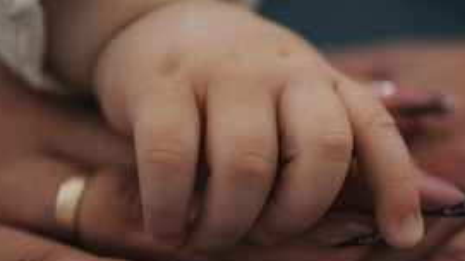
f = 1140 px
Looking through the camera, the gold wedding ring is about 28.3 centimetres away.
